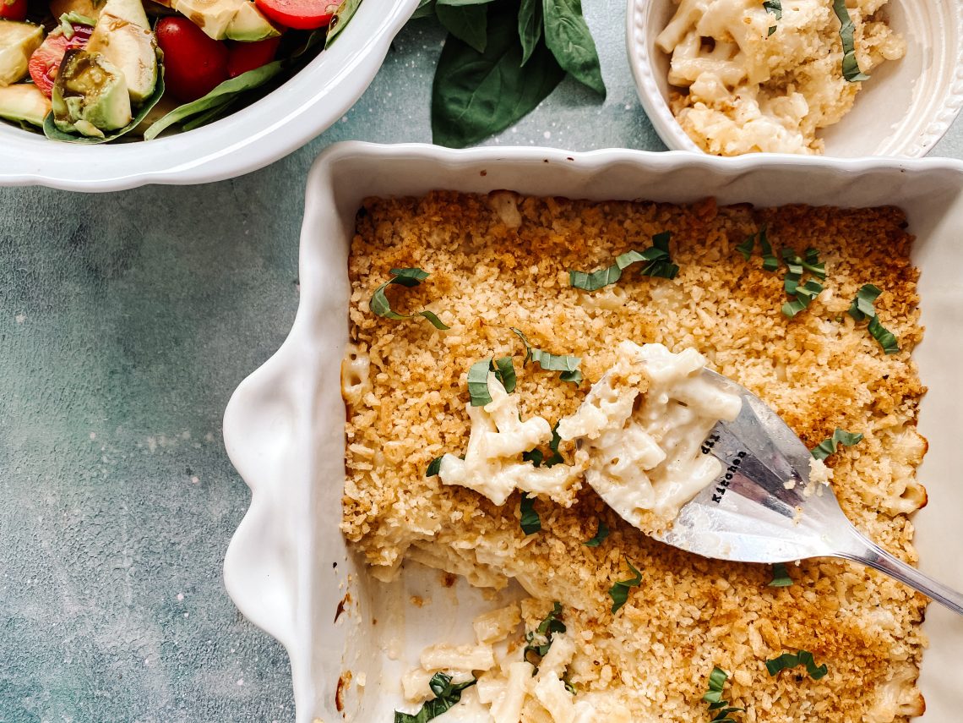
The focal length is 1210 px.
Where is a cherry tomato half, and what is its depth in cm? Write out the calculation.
Location: (190, 59)
Edge pixels: (170, 18), (207, 93)
Apparent size = √((207 − 170)² + (93 − 18)²) = 84 px
Real size ≈ 3.0 cm
Depth = focal length × real size / apparent size = 1210 × 3.0 / 84 = 43.2 cm
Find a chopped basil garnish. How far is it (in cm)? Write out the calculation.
Location: (627, 260)
Edge pixels: (570, 283), (668, 254)
Apparent size = √((668 − 570)² + (283 − 254)²) = 102 px
Real size ≈ 3.8 cm
Depth = focal length × real size / apparent size = 1210 × 3.8 / 102 = 45.1 cm
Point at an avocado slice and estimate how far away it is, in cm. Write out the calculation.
Location: (89, 95)
Edge pixels: (74, 50), (103, 134)
Apparent size = √((103 − 74)² + (134 − 50)²) = 89 px
Real size ≈ 3.1 cm
Depth = focal length × real size / apparent size = 1210 × 3.1 / 89 = 42.1 cm
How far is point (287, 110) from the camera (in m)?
0.418
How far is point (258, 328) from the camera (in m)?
0.500
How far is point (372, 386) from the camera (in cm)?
44.9
